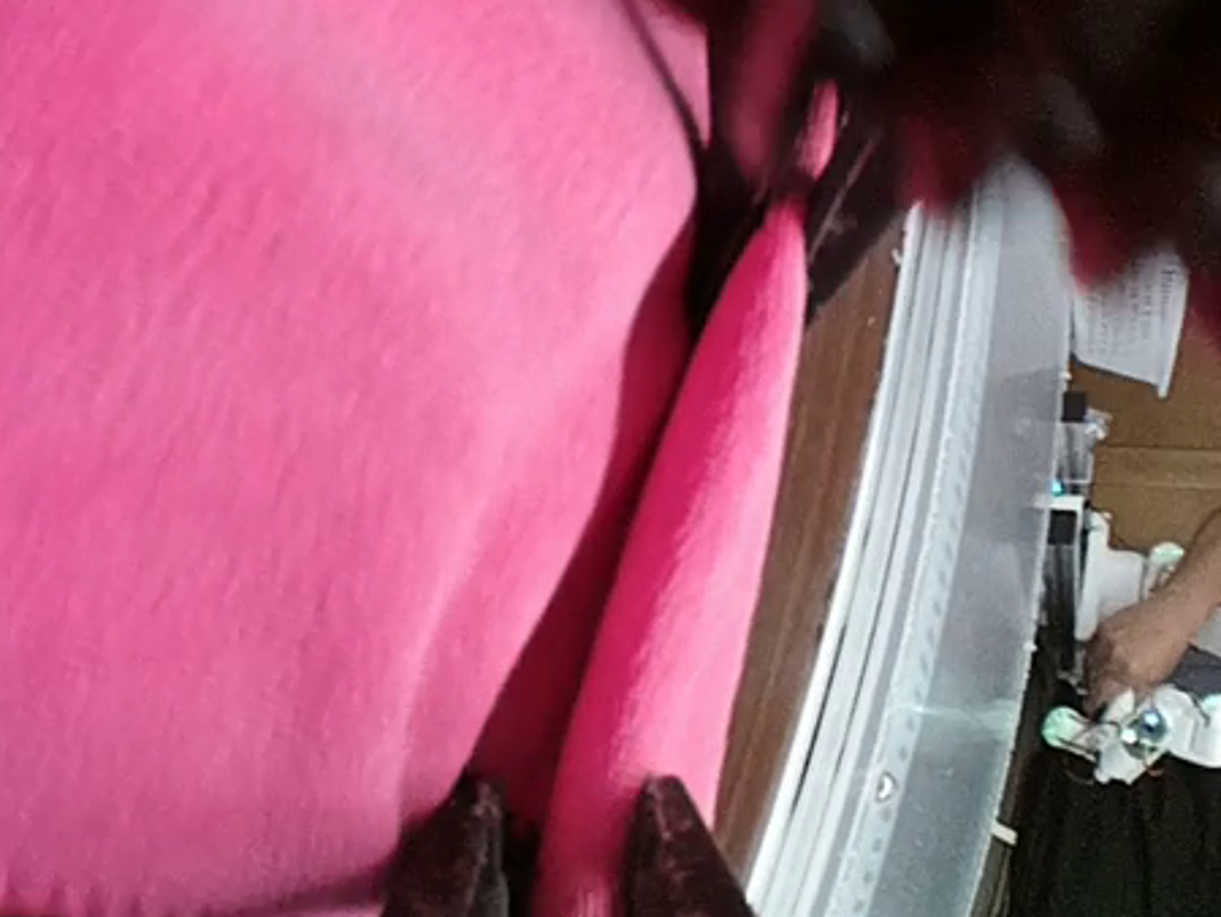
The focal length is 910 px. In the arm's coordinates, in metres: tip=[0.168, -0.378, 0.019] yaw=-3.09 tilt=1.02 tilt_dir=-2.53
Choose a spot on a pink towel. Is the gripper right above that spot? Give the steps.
Pink towel: pixel (180, 188)
Spot straight below the gripper: (564, 818)
Offset right in the picture: about -0.044 m
Offset up in the picture: about 0.063 m
Picture right, in the arm's axes = (cos(yaw), sin(yaw)) = (cos(-3.09), sin(-3.09)) = (-0.999, -0.052)
Picture up, in the arm's axes = (-sin(yaw), cos(yaw)) = (0.052, -0.999)
Move = offset right * picture right + offset up * picture up = -0.044 * (-0.999, -0.052) + 0.063 * (0.052, -0.999) = (0.047, -0.061) m
New position = tip + move = (0.168, -0.378) + (0.047, -0.061) = (0.215, -0.439) m
Distance to move = sqrt(0.047^2 + (-0.061)^2) = 0.077 m
Lined up (within 0.02 m)? 0.077 >= 0.02, so no
